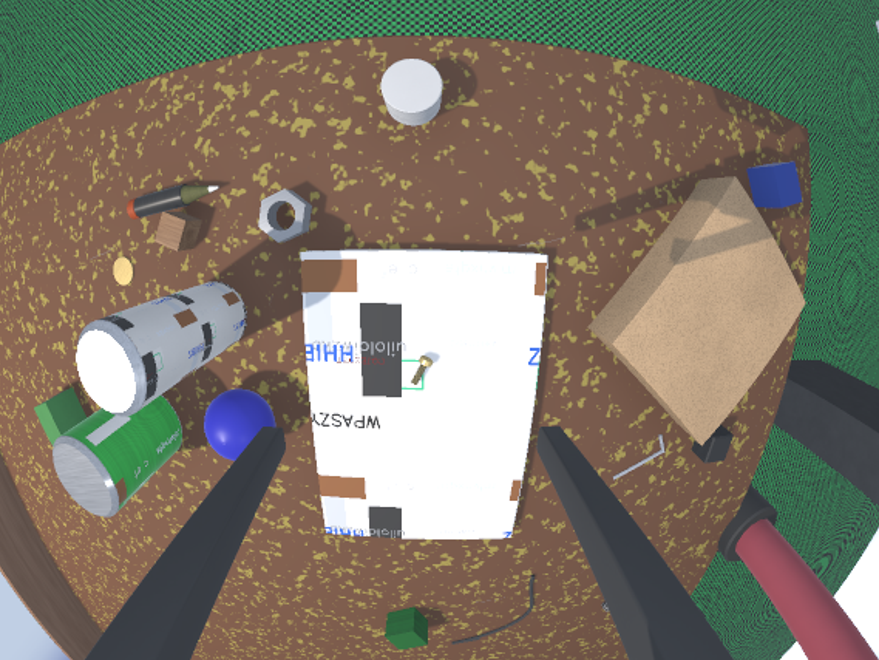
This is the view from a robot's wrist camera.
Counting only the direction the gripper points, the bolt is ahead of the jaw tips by 6.2 inches.
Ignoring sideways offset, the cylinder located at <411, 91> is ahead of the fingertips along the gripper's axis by 5.8 inches.
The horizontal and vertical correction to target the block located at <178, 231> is 6.6 inches left and 2.3 inches up.
